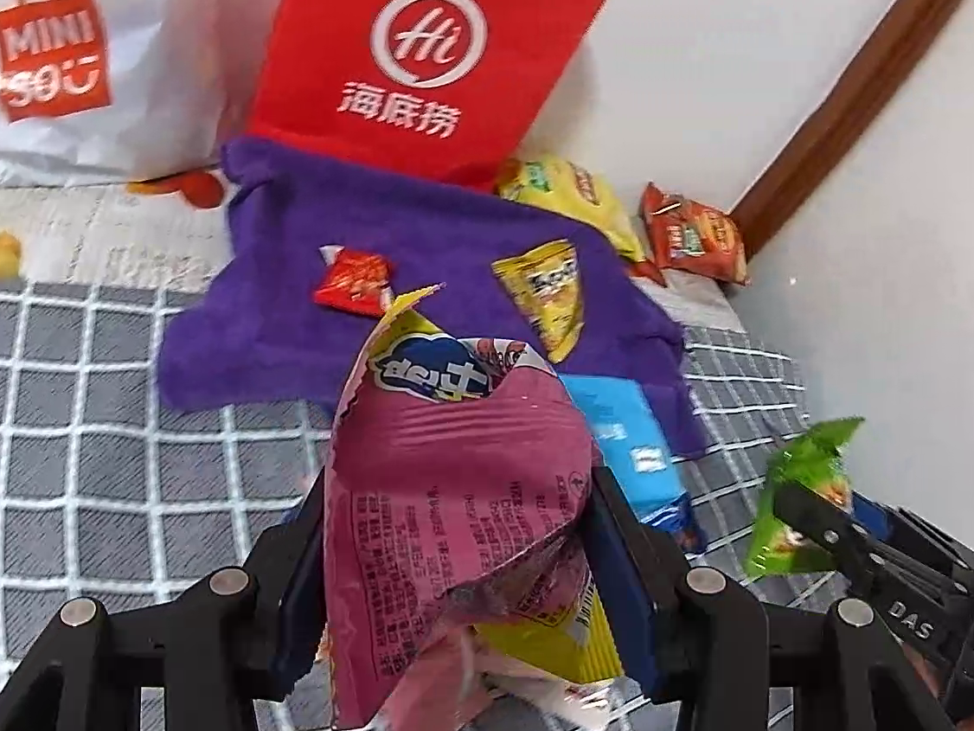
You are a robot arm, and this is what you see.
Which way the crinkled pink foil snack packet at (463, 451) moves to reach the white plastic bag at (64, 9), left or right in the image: left.
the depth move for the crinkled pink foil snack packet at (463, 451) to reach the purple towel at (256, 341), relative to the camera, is farther
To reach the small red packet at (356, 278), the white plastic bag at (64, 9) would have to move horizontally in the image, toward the right.
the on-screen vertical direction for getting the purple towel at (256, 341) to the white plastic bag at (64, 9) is up
